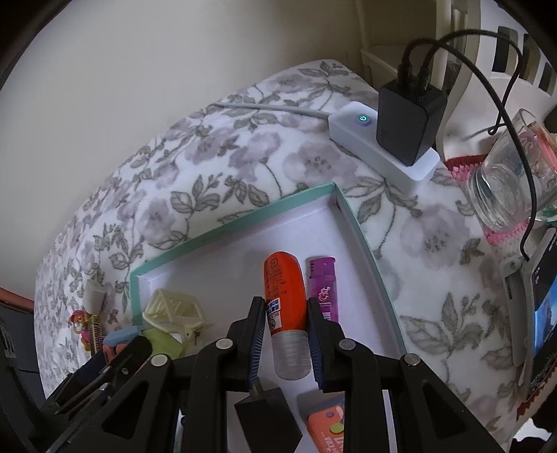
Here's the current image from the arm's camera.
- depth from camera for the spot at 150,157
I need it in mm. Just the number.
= 322
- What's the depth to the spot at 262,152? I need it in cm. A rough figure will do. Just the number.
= 24
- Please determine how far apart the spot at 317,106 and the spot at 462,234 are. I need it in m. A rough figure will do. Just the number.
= 0.23
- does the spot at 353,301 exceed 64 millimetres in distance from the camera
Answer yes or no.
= yes
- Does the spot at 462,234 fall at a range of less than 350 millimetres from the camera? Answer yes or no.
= yes
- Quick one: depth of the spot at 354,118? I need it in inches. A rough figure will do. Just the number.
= 7
